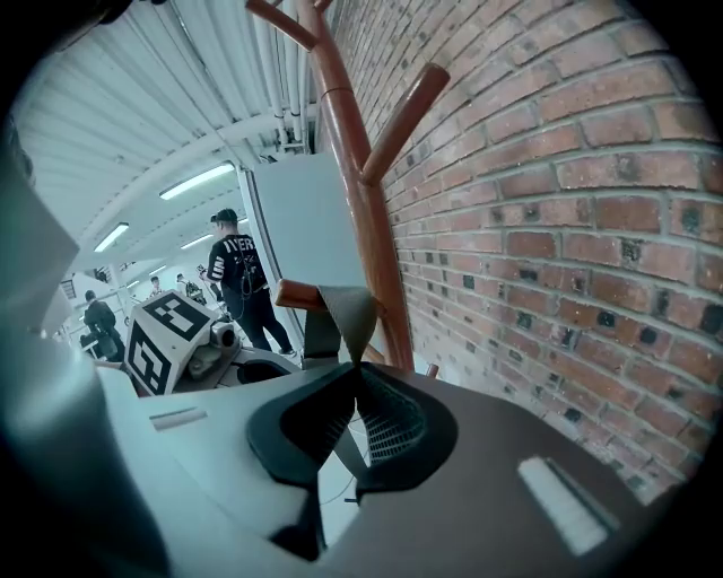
### So how far is the surface at (432, 190) from the surface at (494, 294)? (Unit: cm)
34.9

### How much distance separates the camera from the surface at (321, 143)? (Unit: cm)
165.4

### Tell me if the surface at (432, 190) is farther away than the surface at (411, 252). True or false?
false

### closest to cam between the surface at (308, 191) and the surface at (480, 264)?
surface at (480, 264)

